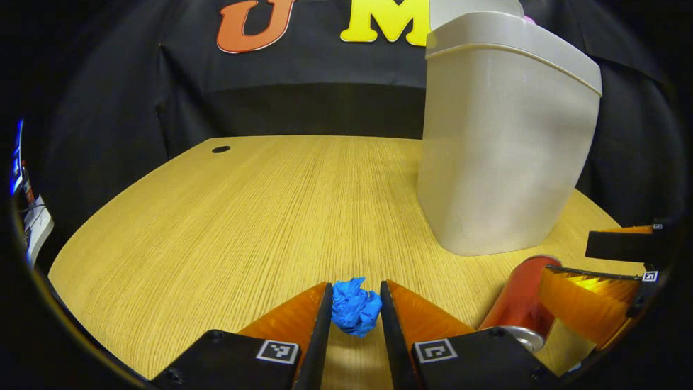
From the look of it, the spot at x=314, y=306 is four inches from the camera.
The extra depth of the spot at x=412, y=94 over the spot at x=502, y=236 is thirteen inches.
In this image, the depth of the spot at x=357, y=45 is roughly eighteen inches.
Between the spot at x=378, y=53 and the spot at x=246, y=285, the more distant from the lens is the spot at x=378, y=53.
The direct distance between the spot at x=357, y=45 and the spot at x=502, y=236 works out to twenty-two inches.
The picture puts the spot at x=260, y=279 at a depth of eight inches.
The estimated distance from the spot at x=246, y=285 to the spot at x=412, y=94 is twenty-three inches.
